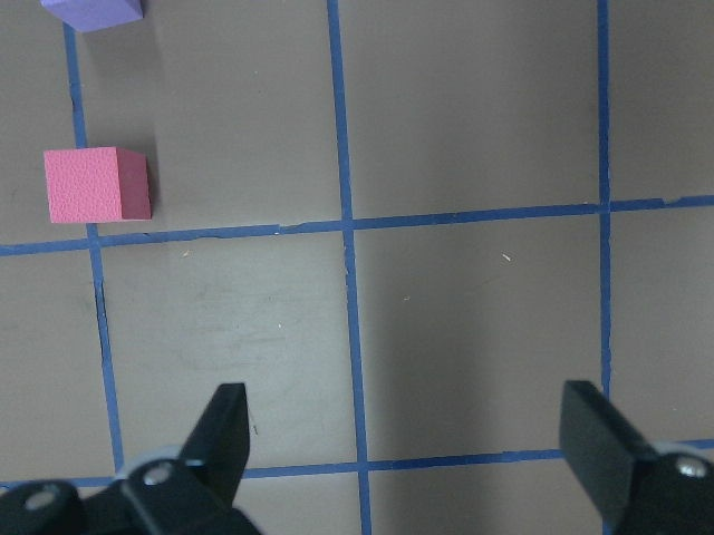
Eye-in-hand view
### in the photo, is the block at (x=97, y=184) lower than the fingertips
no

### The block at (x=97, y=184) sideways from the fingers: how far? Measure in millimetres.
left by 236

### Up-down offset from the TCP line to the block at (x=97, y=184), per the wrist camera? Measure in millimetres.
up by 49

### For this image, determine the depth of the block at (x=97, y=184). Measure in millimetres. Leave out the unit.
423

